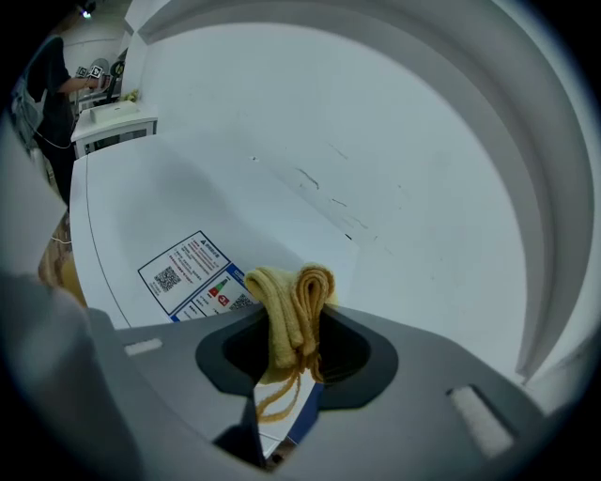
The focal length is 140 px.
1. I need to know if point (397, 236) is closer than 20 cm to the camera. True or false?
False.
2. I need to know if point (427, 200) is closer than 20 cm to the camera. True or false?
False.
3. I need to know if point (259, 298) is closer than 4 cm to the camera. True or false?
False.
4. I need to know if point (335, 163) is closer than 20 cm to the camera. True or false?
False.
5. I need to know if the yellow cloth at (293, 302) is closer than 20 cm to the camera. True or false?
True.
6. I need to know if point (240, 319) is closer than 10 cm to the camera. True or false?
True.
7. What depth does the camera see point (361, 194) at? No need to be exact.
About 32 cm.
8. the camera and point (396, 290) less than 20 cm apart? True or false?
False.
